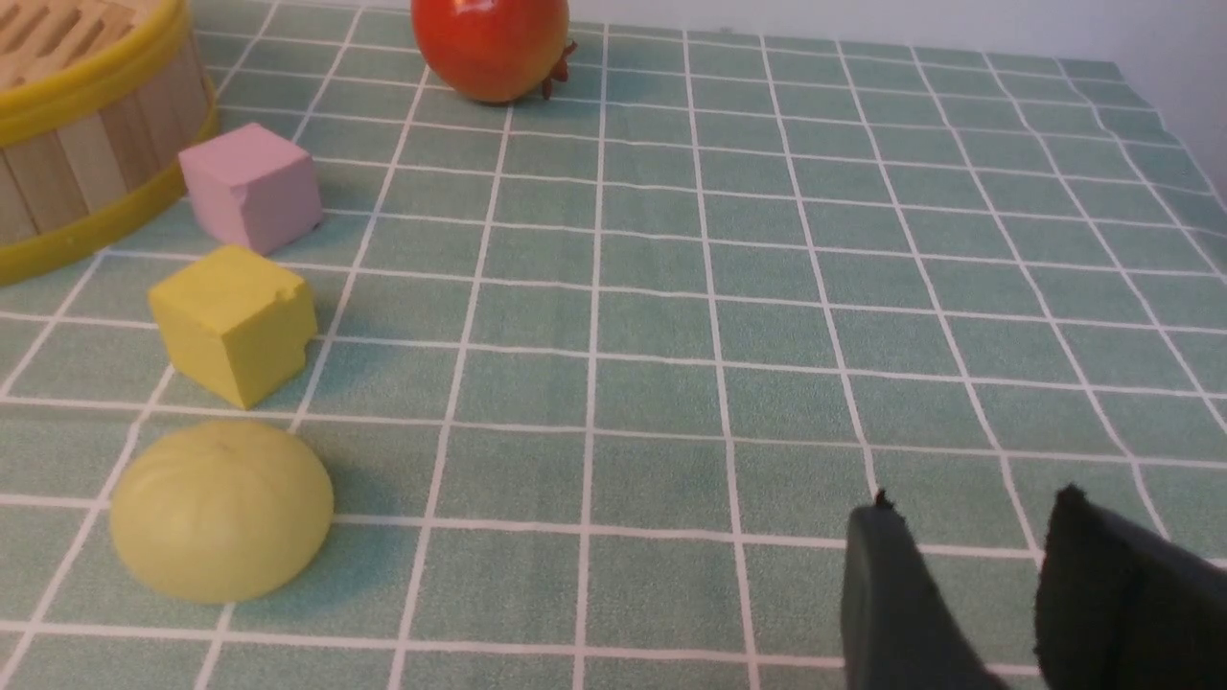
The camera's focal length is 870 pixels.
**Determine whether the yellow cube at x=232, y=308 is wider than 13 centimetres. (yes/no)**
No

**How far into the scene is the basket at x=108, y=99, counting from the camera, in cm? Write numbers in words.**
Thirty-two centimetres

**How far away from the viewer does the yellow cube at x=232, y=308 sit, in cm? Write numbers in words.**
Twenty-eight centimetres

